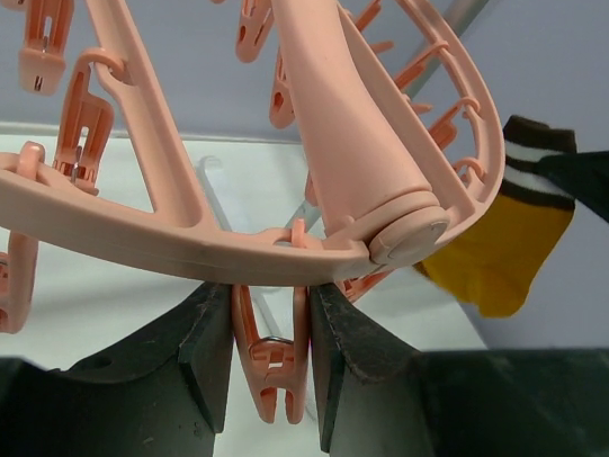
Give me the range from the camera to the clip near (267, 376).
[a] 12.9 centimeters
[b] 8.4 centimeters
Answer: a
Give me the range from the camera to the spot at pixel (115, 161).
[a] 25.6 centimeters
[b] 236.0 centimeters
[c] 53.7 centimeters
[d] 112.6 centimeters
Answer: c
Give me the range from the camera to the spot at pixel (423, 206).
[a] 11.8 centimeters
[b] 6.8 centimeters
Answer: a
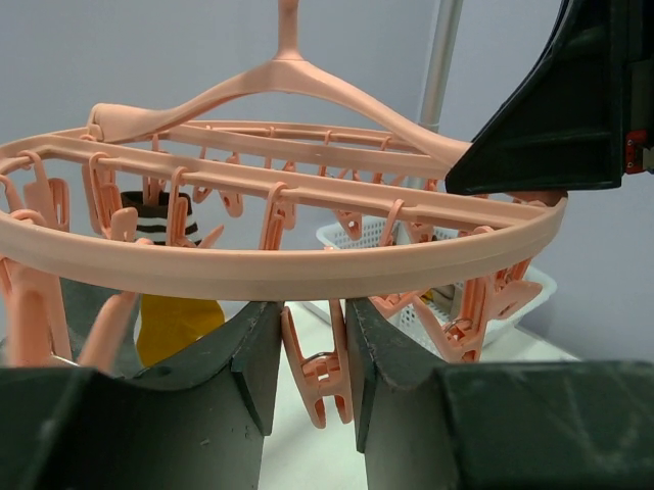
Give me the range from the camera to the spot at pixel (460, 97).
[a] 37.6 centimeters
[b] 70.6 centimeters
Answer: b
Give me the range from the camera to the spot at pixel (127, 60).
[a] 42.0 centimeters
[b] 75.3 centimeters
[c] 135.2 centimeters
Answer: a
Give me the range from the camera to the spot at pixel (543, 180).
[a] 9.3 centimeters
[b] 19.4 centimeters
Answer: b
